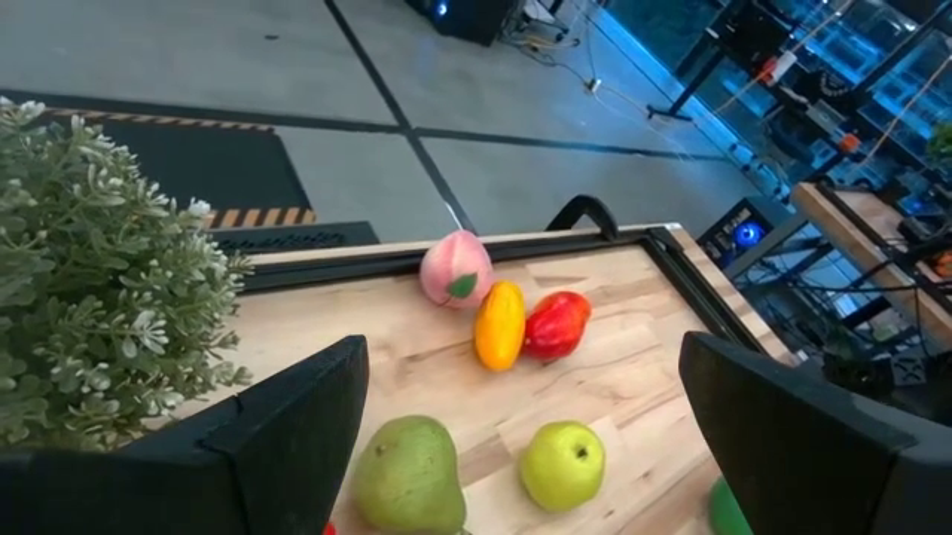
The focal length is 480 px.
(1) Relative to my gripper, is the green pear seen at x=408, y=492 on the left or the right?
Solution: Left, as far as I can tell.
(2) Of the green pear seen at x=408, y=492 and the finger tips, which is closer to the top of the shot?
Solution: The finger tips are nearer the top of the shot than the green pear seen at x=408, y=492.
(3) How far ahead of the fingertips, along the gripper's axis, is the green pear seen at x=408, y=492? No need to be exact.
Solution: The green pear seen at x=408, y=492 is 0.16 meters ahead.
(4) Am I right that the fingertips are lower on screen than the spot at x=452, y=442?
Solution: No.
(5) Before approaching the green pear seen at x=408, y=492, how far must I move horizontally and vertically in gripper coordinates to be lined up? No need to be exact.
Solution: Move 0.06 meters to the left and 0.20 meters down.
